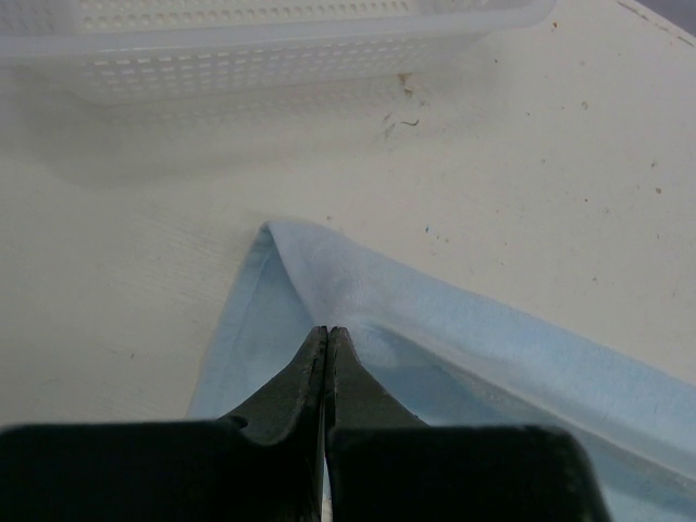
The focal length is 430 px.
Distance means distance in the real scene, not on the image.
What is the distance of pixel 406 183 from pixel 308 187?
0.078 meters

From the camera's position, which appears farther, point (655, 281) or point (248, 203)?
point (655, 281)

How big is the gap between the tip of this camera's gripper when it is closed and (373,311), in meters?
0.153

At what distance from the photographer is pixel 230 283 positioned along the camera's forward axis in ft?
0.938

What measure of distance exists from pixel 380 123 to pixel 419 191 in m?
0.064

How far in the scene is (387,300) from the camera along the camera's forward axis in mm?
305

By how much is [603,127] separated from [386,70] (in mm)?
225

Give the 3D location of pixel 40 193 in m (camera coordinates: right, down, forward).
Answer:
(-0.201, -0.046, 0.268)

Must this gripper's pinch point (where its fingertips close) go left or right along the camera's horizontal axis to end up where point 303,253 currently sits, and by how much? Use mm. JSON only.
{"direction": "left", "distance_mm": 28}

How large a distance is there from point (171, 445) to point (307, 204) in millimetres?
285

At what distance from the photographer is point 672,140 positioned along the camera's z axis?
1.374 ft

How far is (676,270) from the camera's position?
38.6 centimetres

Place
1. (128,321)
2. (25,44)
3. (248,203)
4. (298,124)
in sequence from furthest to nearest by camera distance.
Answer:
(298,124) > (248,203) > (128,321) > (25,44)

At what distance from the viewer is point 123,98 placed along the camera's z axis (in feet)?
0.888

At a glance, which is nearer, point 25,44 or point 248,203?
point 25,44

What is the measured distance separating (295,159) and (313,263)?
81 millimetres

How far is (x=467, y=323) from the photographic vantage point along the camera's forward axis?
1.040 feet

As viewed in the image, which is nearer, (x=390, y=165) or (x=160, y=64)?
(x=160, y=64)

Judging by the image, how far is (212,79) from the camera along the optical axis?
270 millimetres

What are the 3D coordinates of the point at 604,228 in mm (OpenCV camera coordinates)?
(222, -32, 375)

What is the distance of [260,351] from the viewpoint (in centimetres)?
28.1

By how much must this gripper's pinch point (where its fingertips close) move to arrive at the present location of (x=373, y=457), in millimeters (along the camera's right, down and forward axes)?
(10, -10, -116)

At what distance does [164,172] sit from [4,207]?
9.6 cm

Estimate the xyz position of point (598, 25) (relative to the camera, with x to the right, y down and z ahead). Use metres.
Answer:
(0.248, -0.243, 0.427)

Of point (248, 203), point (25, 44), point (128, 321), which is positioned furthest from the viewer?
point (248, 203)

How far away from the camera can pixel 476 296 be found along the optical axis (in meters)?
0.325

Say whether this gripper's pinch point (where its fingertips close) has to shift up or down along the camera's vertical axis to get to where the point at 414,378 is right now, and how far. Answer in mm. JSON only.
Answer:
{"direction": "down", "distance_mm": 57}
